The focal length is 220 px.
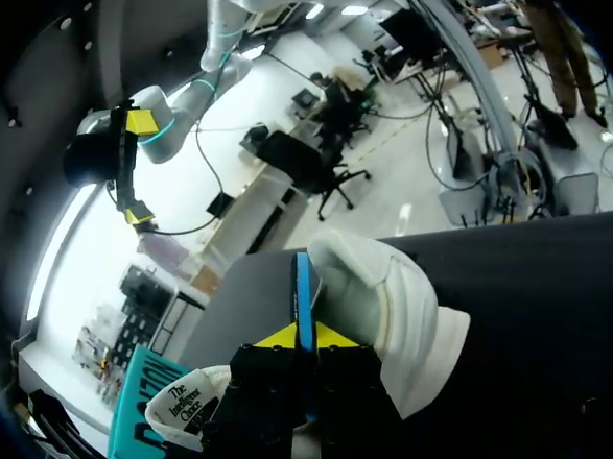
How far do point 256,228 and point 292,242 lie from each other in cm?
94.3

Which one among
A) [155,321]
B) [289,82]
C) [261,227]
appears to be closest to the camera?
[155,321]

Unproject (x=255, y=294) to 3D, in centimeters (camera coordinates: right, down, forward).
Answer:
(-10.8, 13.6, 44.0)

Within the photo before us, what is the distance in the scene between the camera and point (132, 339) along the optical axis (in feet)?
5.49

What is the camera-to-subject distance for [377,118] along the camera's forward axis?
3085mm

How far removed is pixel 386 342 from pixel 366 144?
2930 millimetres

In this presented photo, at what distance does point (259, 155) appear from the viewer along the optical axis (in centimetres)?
177.6

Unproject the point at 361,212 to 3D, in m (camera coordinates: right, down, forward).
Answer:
(0.454, -0.144, 1.775)

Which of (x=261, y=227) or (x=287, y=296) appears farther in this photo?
(x=261, y=227)

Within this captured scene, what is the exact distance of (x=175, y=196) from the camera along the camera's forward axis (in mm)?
2452

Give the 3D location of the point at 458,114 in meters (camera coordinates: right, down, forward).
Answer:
(1.319, -1.028, 1.388)

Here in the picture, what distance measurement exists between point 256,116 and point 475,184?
3441 mm

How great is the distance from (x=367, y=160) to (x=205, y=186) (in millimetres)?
2053

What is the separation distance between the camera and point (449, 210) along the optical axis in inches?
32.14

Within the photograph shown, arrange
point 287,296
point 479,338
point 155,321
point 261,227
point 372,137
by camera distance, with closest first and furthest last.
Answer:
point 479,338, point 287,296, point 155,321, point 372,137, point 261,227

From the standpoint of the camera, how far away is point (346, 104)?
9.914 ft

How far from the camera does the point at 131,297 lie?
5.929 feet

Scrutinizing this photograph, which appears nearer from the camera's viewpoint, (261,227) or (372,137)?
(372,137)

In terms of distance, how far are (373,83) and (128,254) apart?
6.01m

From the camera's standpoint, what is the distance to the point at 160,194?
234.1cm

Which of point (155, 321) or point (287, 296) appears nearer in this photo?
point (287, 296)

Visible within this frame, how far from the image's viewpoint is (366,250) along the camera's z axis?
113 millimetres

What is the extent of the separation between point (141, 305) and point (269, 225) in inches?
82.63
